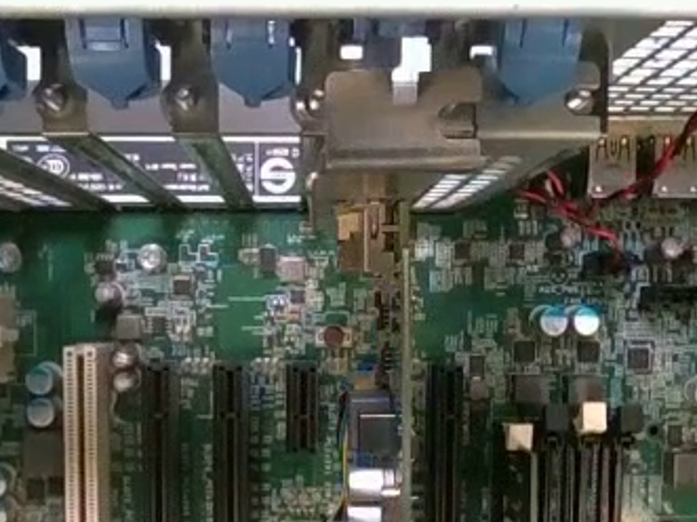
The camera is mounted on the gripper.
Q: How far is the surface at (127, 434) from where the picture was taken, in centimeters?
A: 23.3 centimeters.
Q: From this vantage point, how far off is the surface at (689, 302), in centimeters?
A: 23.7 centimeters.
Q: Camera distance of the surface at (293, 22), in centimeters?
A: 12.3 centimeters.
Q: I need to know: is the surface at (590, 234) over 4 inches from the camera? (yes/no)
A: Yes.
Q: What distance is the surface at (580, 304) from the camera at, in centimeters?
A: 24.4 centimeters.
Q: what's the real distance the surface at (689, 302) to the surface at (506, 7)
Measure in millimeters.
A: 170 millimeters.
